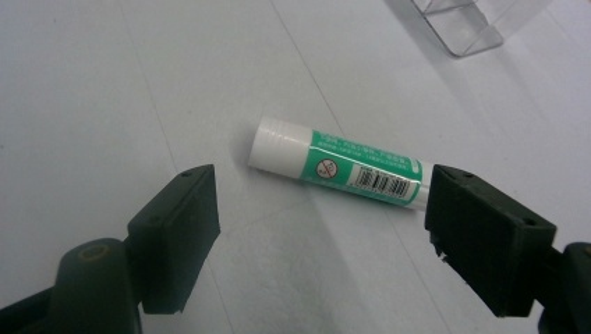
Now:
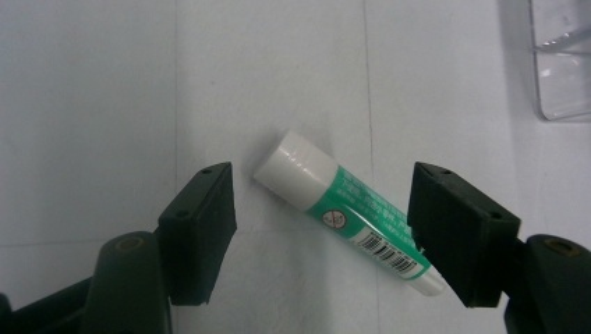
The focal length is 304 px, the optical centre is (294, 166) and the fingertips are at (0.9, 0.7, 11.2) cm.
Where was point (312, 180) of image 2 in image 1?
[295, 143]
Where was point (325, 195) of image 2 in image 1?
[310, 150]
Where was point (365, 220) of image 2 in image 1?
[352, 159]
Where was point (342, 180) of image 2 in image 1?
[319, 135]
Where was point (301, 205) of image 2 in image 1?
[295, 171]
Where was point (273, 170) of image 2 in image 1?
[263, 150]
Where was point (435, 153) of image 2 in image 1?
[390, 109]
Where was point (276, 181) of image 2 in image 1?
[268, 159]
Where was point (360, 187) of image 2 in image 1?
[336, 138]
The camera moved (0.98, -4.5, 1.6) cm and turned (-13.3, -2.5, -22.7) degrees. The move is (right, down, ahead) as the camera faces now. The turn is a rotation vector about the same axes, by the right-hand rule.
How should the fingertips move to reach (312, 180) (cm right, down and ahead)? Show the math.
Match in image 1: (295, 143)
Lens distortion: small
Corrected for the turn = (295, 143) rotated by (13.3, 2.5, 22.7) degrees = (332, 76)
Disparity in y = 76 − 180 = -104 px
Pixels from centre = 76 − 166 = -90 px
Depth = (focal length × move down − pixels from centre × move ahead) ÷ disparity = (304 × (-4.5) − (-90) × 1.6) ÷ (-104) = (-1368 − (-144)) ÷ (-104) = -1224 ÷ (-104) = 11.8 cm
Right of the camera = (x − centre x) × depth ÷ focal length = (312 − 294) × 11.8 ÷ 304 = 0.7 cm
Down from the camera = (y − centre y) × depth ÷ focal length = (180 − 166) × 11.8 ÷ 304 = 0.5 cm
Offset = (right, down, depth) − fingertips = (0.7, 0.5, 11.8) − (0.9, 0.7, 11.2) = (-0.2, -0.2, 0.6) cm
Would closing now pinch that exact spot? maybe
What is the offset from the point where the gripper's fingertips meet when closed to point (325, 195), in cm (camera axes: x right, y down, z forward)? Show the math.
Match in image 1: (310, 150)
Lens distortion: small
Corrected for the turn = (310, 150) rotated by (13.3, 2.5, 22.7) degrees = (343, 89)
Disparity in y = 89 − 195 = -106 px
Pixels from centre = 89 − 166 = -77 px
Depth = (focal length × move down − pixels from centre × move ahead) ÷ disparity = (304 × (-4.5) − (-77) × 1.6) ÷ (-106) = (-1368 − (-123.2)) ÷ (-106) = -1244.8 ÷ (-106) = 11.7 cm
Right of the camera = (x − centre x) × depth ÷ focal length = (325 − 294) × 11.7 ÷ 304 = 1.2 cm
Down from the camera = (y − centre y) × depth ÷ focal length = (195 − 166) × 11.7 ÷ 304 = 1.1 cm
Offset = (right, down, depth) − fingertips = (1.2, 1.1, 11.7) − (0.9, 0.7, 11.2) = (0.3, 0.4, 0.5) cm
Would closing now pinch that exact spot? yes
